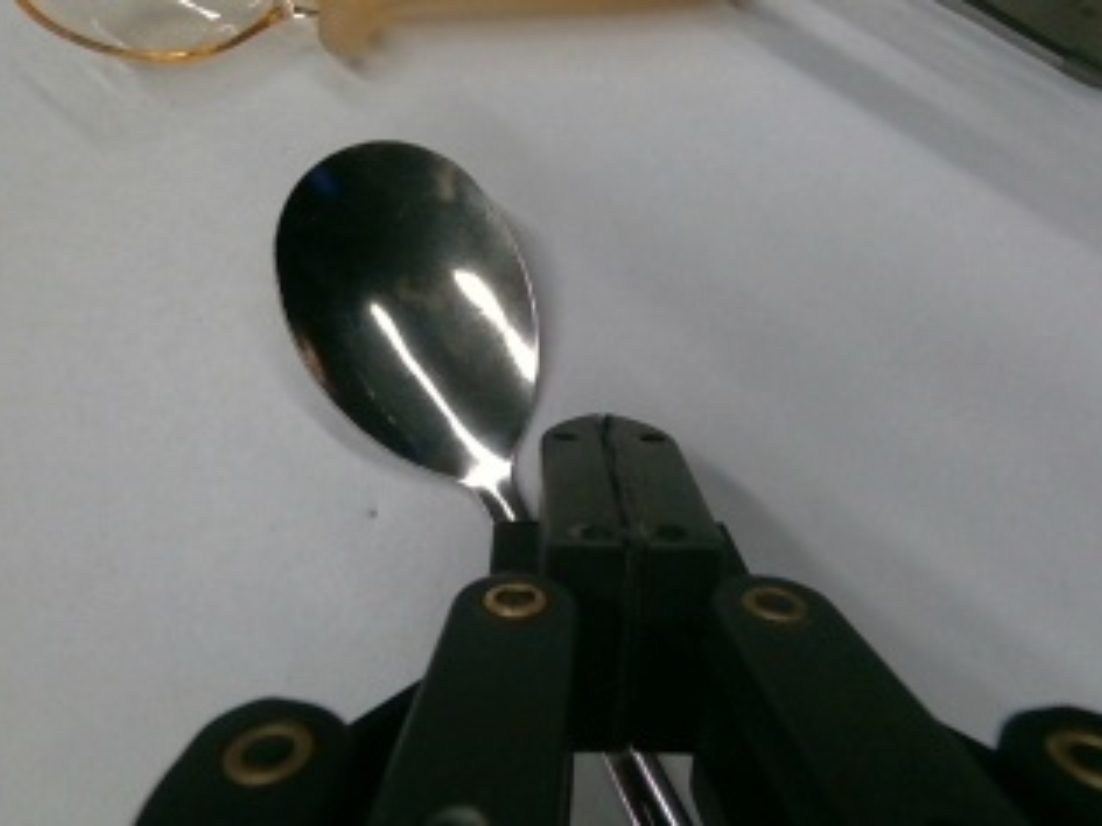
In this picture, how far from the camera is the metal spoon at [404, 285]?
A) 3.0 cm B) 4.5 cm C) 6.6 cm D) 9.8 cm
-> D
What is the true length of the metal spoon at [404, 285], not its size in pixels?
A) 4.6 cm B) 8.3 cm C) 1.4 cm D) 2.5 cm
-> A
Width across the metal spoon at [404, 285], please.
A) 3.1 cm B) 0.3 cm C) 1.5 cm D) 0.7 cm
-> A
